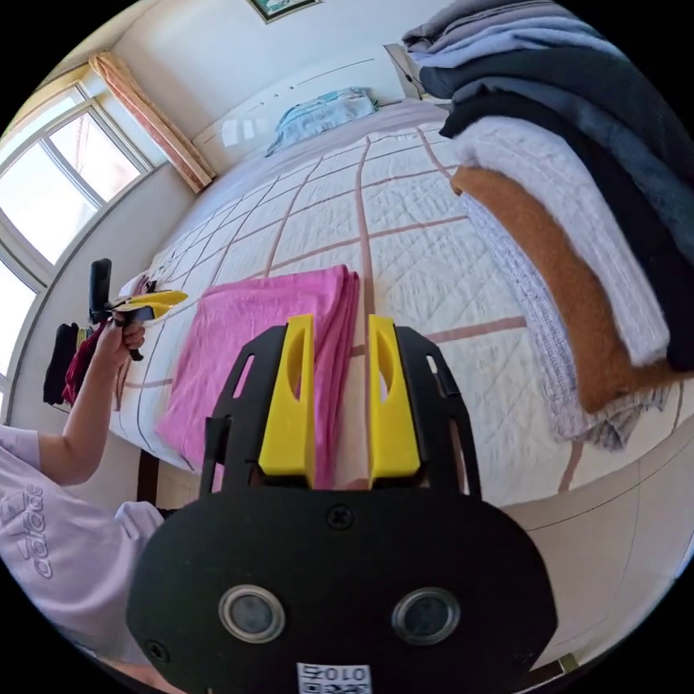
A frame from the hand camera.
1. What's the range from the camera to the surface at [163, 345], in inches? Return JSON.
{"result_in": 16.4}
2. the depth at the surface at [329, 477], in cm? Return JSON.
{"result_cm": 18.8}
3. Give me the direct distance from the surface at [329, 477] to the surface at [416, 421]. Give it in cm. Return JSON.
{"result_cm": 15.6}
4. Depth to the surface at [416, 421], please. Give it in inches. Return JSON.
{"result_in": 2.8}
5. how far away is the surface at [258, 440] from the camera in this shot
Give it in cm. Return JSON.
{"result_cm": 6.5}
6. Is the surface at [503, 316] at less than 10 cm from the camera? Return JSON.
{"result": false}
